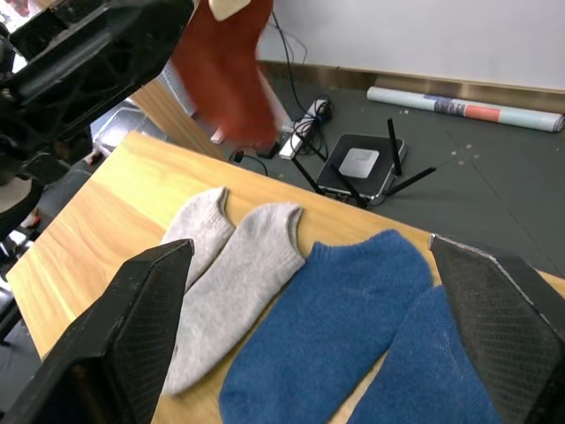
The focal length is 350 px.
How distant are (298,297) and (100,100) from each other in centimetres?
21.0

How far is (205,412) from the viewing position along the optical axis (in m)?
0.269

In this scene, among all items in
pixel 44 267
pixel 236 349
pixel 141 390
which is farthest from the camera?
pixel 44 267

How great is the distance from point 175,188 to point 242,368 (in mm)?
256

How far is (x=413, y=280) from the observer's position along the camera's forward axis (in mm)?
247

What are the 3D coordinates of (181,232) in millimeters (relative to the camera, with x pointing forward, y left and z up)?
(383, 113, -24)

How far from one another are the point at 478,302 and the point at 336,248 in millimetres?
210

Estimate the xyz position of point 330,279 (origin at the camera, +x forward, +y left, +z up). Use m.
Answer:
(0.278, -0.038, -0.055)

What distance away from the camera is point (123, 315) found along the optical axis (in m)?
0.063

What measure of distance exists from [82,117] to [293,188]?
242mm

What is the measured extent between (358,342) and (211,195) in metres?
0.225

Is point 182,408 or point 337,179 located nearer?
point 182,408

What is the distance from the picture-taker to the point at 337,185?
1103 mm

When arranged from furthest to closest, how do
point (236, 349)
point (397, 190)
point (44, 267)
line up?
1. point (397, 190)
2. point (44, 267)
3. point (236, 349)

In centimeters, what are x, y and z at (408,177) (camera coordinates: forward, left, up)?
(103.8, -37.7, 9.9)

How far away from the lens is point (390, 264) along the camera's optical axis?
26.0cm

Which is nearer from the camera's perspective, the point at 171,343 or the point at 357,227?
the point at 171,343

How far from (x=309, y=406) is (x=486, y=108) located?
42.04 inches

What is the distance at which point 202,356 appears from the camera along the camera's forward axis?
0.938ft

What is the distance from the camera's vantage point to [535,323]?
0.061 m

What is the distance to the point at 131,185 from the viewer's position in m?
0.506

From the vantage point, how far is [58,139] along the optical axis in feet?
0.421

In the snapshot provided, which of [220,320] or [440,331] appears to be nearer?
[440,331]
